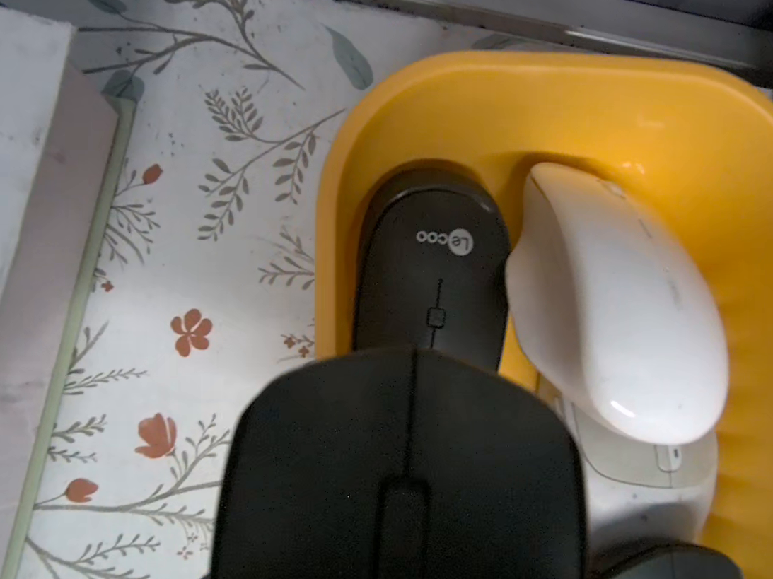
Given that the black mouse at <436, 238> won't move, must the white mouse at <615, 314> go left or right to reach it?
Answer:
left
I need to know whether the white mouse at <615, 314> is narrow enough for fingers that open to 10 centimetres. Is it?
Answer:
Yes
